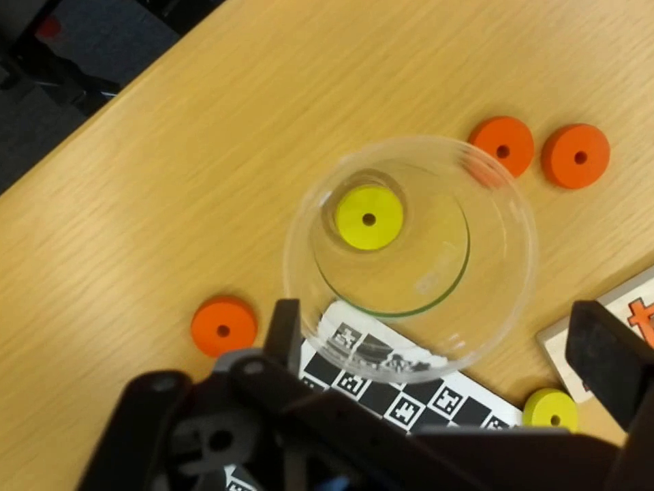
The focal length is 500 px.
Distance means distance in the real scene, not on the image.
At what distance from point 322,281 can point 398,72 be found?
0.124 meters

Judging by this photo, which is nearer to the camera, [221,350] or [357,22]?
[357,22]

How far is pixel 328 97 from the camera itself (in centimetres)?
27.1

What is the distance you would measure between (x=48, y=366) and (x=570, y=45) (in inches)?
13.72

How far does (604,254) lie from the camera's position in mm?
305

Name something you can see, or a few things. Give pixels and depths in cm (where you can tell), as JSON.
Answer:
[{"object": "transparent cup", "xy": [490, 286]}, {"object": "yellow coin", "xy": [369, 218], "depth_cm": 27.8}]

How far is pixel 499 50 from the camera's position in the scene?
27.0 centimetres

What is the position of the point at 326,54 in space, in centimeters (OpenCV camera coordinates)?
(0.0, -10.1, 26.5)

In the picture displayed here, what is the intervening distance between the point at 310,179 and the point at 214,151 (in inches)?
2.15

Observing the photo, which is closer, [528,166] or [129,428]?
[129,428]

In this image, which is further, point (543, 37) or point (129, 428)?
point (543, 37)

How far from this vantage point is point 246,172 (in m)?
0.278

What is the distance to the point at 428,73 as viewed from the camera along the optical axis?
0.271 metres

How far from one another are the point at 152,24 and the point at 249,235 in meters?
0.995

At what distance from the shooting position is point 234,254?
28.8 cm

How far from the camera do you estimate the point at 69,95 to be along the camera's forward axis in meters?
0.385

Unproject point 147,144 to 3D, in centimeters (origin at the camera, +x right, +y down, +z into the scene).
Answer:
(-9.6, -5.4, 27.1)

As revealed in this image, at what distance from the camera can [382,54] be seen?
0.875 ft
